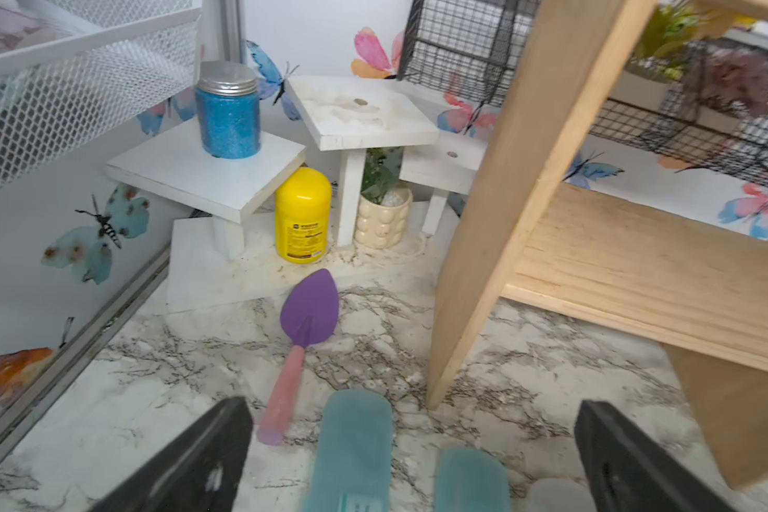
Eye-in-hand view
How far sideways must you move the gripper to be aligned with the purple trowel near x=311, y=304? Something like 13.1 centimetres to the left.
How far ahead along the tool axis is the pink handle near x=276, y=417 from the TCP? Still 16.2 centimetres.
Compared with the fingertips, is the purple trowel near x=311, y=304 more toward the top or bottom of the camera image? The purple trowel near x=311, y=304 is nearer the top of the camera image than the fingertips.
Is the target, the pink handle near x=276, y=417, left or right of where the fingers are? Left, judging by the image.
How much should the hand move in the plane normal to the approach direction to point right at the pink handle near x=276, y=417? It's 13.2 centimetres to the left and 23.0 centimetres down in the gripper's frame.
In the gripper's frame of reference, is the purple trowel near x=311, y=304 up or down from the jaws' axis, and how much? It's 21.5 centimetres down.
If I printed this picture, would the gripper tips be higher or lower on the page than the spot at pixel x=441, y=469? The gripper tips are higher in the picture.
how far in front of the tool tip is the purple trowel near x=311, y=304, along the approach 30.1 centimetres from the fingertips.
